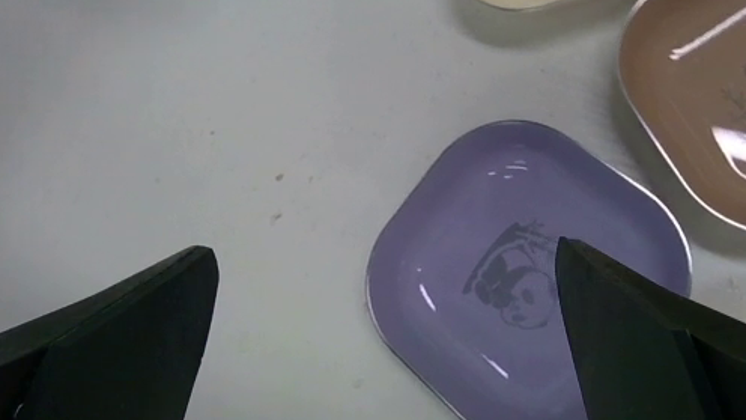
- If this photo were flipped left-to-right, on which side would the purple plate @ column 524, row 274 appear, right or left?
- Left
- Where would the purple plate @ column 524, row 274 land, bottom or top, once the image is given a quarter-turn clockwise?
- Bottom
